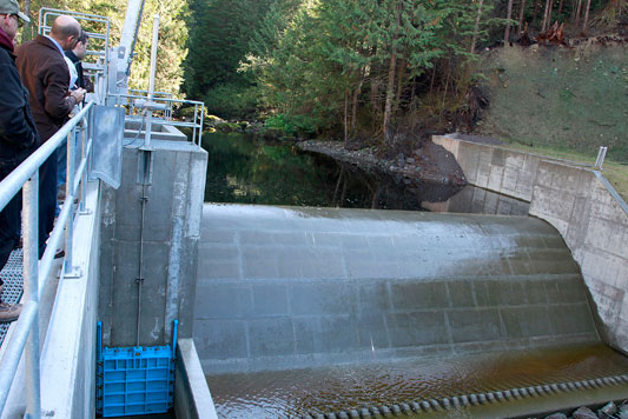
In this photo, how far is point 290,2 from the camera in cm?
4568

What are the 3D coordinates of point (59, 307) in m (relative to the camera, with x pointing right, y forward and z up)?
(-1.11, 2.34, -0.43)

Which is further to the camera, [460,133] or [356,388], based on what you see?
[460,133]

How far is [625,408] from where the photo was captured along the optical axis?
8827mm

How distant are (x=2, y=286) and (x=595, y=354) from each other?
1061 centimetres

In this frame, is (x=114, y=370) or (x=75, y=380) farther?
(x=114, y=370)

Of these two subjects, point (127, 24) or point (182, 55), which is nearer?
point (127, 24)

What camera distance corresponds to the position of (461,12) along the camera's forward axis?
2489 centimetres

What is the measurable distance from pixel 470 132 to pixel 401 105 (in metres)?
4.06

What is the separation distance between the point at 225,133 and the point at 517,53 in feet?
61.0

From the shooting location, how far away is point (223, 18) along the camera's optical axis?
50.4 meters

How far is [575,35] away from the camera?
27273 mm

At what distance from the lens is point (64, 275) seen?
2.62 metres

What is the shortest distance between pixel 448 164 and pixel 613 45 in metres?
10.6

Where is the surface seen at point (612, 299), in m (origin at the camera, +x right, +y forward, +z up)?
(5.86, 11.00, -1.77)

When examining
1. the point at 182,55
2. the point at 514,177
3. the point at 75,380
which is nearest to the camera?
the point at 75,380

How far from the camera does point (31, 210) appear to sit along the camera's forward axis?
4.49 feet

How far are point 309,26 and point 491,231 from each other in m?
22.2

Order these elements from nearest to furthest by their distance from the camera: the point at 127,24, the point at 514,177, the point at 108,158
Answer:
the point at 108,158 → the point at 127,24 → the point at 514,177

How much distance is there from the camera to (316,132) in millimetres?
33004

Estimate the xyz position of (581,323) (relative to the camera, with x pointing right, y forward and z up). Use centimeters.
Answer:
(532, 1111, -226)

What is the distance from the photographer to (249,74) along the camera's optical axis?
148 ft

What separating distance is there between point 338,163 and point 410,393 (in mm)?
18119
